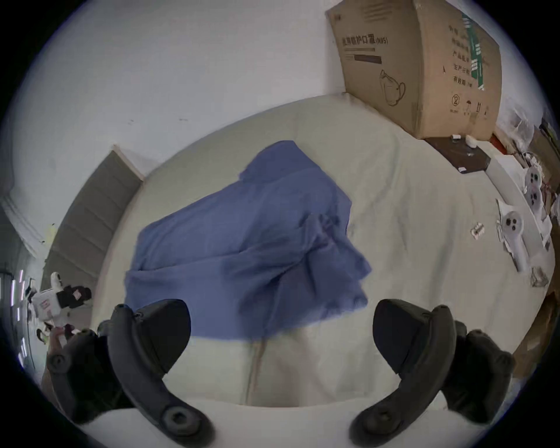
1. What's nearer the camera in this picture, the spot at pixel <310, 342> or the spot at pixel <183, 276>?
spot at pixel <310, 342>
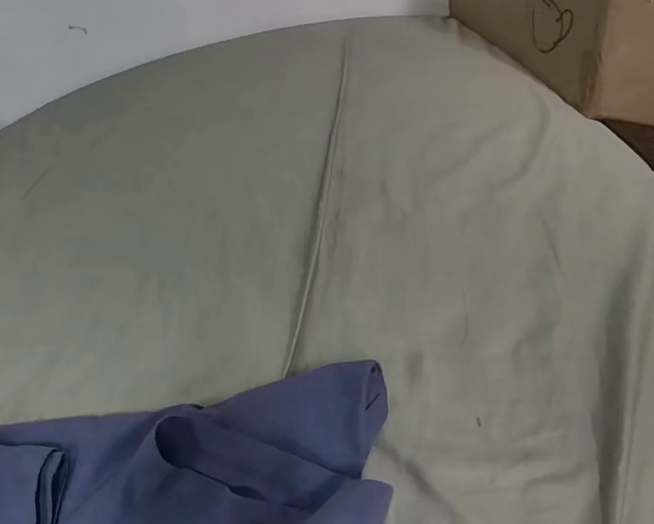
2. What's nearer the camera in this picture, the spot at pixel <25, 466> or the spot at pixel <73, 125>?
spot at pixel <25, 466>
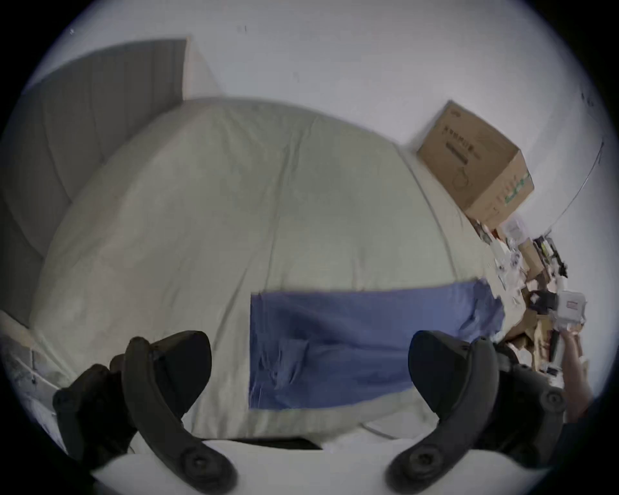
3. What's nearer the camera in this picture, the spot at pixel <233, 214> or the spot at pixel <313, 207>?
spot at pixel <233, 214>
